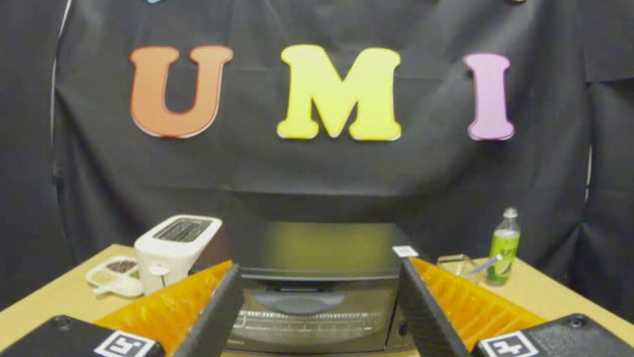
What's the camera depth reading for point <192, 190>? No need to be exact. Reply in plain English. -> 85 cm, roughly.
How much distance separates the camera from point <473, 32>? No need to be exact. Reply in plain English. -> 86 cm from the camera.
What's the distance from my viewpoint to point <426, 15>? No need to be exact. Reply in plain English. -> Estimated at 87 cm.
I'd like the distance from the camera to point <429, 173>. No need to be exact. Reply in plain English. -> Depth: 89 cm.
